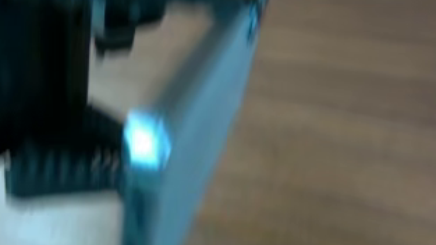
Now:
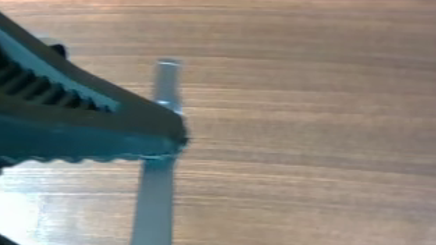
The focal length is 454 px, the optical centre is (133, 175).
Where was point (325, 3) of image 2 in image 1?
out of view
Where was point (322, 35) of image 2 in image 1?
out of view
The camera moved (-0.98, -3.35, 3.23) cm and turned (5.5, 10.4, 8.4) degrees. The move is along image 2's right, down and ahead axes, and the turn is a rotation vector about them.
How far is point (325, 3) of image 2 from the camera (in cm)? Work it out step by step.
Match in image 1: out of view, so can't triangulate
Estimated depth ≈ 56.2 cm
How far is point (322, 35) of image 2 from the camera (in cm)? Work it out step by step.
Match in image 1: out of view, so can't triangulate
Estimated depth ≈ 54.4 cm
